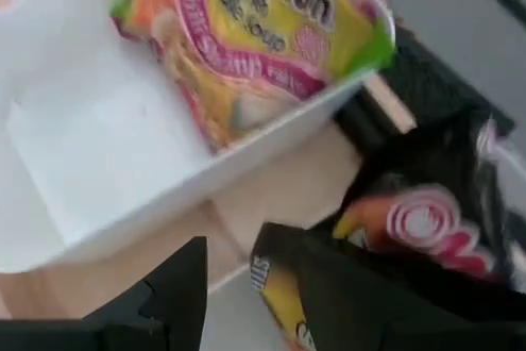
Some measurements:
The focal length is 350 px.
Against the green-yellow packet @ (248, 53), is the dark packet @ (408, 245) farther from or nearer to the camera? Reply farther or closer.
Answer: closer
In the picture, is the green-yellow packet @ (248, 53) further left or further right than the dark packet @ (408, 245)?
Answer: left
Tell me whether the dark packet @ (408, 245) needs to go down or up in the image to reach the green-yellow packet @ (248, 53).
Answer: up
